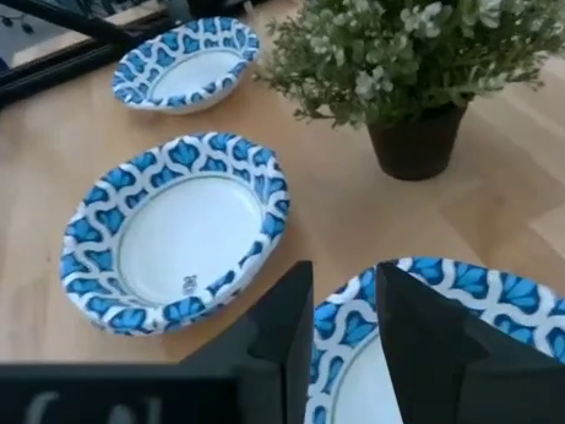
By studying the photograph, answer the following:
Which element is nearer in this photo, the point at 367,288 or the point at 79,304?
the point at 367,288

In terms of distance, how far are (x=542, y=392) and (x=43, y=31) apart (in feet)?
11.199

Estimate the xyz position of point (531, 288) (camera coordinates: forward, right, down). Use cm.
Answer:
(21.0, 13.9, 4.3)

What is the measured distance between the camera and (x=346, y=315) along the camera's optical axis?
24.2cm

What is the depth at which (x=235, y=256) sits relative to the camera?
1.060 feet

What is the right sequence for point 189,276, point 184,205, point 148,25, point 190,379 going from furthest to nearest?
1. point 148,25
2. point 184,205
3. point 189,276
4. point 190,379

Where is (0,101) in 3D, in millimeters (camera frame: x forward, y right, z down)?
(622, -419, -165)

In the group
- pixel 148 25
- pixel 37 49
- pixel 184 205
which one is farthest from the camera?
pixel 37 49

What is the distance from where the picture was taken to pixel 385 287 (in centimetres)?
9.5

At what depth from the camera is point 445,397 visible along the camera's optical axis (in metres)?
0.066

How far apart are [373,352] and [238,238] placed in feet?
0.465

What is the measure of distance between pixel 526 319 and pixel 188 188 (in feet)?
0.942

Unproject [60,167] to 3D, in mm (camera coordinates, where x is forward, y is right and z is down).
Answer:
(487, -260, -53)

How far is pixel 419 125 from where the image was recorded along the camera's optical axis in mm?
273

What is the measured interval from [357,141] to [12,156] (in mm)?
441

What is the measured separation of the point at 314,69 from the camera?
0.229 meters

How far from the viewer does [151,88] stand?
52.2cm

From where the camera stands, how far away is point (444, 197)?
315 mm

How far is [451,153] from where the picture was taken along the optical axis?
1.120 feet

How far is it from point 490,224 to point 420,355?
250 millimetres

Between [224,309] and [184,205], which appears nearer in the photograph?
[224,309]

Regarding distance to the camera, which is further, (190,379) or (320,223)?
(320,223)

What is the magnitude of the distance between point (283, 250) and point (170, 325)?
105 mm
